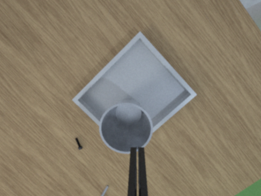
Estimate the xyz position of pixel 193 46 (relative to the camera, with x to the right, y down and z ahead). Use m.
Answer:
(0.108, -0.087, 0.326)

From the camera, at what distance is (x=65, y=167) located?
0.380m

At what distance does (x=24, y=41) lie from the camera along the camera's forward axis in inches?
13.17

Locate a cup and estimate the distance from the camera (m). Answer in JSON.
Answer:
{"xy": [126, 126], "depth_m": 0.344}

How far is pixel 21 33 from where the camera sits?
13.08 inches

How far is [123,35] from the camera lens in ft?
1.073

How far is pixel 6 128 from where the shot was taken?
0.368 metres

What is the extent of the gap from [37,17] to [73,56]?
8.5 cm

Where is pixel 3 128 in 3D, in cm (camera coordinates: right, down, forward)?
(-24.4, 6.0, 36.8)

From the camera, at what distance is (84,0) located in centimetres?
31.8

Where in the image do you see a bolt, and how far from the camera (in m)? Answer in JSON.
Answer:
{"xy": [78, 144], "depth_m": 0.363}

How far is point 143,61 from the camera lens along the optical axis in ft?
1.086

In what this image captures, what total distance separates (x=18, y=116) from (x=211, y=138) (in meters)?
0.367

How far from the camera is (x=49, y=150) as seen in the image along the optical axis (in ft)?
1.225

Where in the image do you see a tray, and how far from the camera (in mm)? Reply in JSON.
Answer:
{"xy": [136, 84], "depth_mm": 339}

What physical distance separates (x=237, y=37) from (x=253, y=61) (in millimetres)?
51

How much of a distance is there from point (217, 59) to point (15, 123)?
38.9 cm
